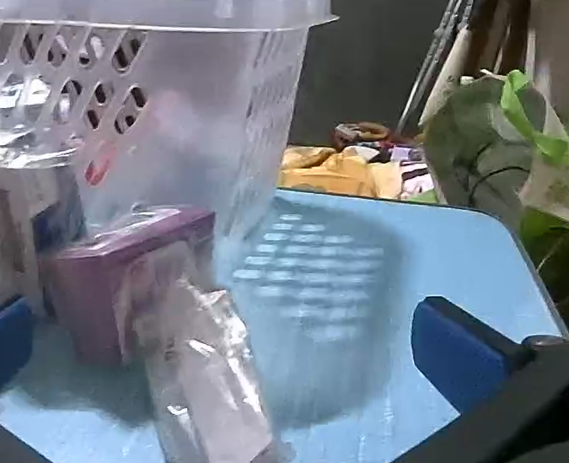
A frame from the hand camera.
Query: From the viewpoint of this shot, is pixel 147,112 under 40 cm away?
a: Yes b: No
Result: a: Yes
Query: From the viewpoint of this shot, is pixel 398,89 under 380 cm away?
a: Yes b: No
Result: a: Yes
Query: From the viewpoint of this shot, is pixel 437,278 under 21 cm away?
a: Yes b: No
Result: b: No
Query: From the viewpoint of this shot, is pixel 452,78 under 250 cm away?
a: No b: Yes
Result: b: Yes
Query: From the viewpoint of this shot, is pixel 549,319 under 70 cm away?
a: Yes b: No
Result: a: Yes
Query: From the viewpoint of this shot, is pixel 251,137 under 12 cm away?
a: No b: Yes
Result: a: No
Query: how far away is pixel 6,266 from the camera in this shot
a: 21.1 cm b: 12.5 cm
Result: a: 21.1 cm
